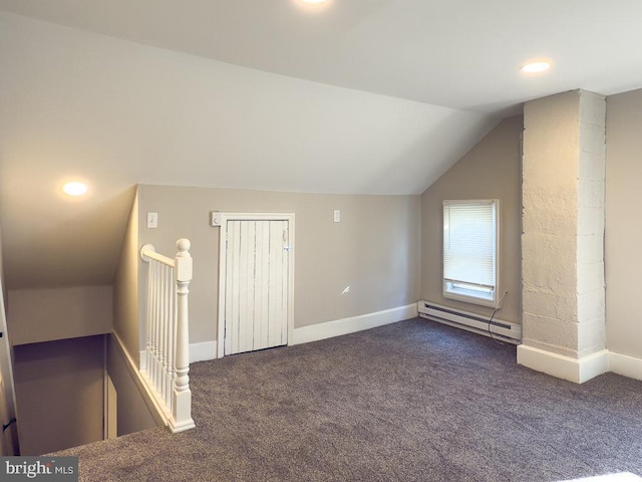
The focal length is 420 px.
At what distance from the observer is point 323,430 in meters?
2.44

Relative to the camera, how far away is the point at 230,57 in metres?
2.51

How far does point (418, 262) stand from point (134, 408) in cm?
332

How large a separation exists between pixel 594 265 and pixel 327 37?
8.81 feet

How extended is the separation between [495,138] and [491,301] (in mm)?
1633

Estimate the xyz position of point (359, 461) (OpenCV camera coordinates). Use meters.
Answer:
(0.20, 1.12, 2.13)

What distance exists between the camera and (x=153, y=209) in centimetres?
330

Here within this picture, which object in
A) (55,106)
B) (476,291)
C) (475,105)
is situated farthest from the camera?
(476,291)

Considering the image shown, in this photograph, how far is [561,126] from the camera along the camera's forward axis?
3.23 metres

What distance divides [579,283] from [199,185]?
10.1ft

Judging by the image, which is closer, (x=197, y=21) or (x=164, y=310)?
(x=197, y=21)

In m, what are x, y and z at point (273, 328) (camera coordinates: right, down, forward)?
(-0.44, 0.82, 3.90)

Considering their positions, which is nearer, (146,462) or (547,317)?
(146,462)

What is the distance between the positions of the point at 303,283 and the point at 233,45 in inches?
92.1

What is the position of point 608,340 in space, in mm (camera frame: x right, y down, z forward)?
(2317, 805, 3379)

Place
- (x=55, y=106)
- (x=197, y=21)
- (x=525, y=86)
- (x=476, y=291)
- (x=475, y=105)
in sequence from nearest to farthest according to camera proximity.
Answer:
(x=197, y=21) < (x=55, y=106) < (x=525, y=86) < (x=475, y=105) < (x=476, y=291)

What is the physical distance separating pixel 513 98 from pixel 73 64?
3.10 meters

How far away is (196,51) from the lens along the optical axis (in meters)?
2.42

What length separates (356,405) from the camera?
2.76 m

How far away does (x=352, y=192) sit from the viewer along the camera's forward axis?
439cm

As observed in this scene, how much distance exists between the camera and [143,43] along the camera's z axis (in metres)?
2.32

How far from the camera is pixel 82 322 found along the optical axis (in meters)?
4.20

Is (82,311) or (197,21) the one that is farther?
(82,311)
